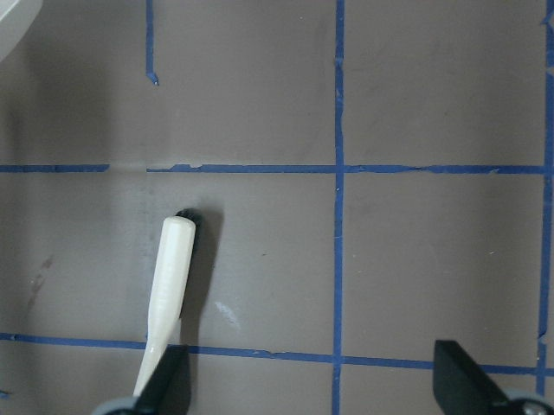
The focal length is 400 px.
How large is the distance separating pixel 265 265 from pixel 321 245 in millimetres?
76

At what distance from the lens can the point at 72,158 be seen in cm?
53.5

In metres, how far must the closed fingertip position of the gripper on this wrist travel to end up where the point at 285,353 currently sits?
0.372

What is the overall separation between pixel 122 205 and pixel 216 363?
0.242m

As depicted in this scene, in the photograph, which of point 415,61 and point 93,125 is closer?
point 415,61

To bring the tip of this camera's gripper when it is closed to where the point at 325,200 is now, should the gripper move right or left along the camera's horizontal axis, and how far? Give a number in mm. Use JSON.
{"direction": "right", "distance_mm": 44}

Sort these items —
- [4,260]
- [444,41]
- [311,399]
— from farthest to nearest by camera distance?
[4,260], [311,399], [444,41]

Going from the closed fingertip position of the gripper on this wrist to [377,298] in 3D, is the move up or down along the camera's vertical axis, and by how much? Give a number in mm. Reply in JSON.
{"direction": "down", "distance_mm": 53}

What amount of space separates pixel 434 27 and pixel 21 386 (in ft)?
2.375

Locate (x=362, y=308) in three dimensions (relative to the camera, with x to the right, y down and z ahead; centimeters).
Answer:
(10.2, 12.3, 49.2)

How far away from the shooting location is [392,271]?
48.4cm

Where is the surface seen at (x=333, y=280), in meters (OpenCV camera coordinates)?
(0.067, 0.090, 0.495)

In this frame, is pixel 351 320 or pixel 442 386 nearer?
pixel 442 386

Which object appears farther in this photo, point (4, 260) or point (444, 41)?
point (4, 260)

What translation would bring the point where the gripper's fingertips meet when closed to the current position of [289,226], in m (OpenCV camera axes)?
(0.002, -0.035, 0.338)

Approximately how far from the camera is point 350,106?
0.477 m

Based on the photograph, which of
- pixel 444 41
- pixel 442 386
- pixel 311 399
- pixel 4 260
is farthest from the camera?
pixel 4 260

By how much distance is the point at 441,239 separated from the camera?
18.61 inches

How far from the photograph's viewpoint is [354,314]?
0.494 m

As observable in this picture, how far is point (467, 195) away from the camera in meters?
0.465

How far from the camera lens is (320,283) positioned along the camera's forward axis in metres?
0.497

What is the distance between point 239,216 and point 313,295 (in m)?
0.135

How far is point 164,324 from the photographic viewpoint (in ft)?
1.564

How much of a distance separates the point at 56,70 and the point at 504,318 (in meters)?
0.640

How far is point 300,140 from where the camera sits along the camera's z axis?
489mm

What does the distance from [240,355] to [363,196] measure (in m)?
0.256

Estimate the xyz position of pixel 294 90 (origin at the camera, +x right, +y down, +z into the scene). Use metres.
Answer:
(0.019, -0.142, 0.486)
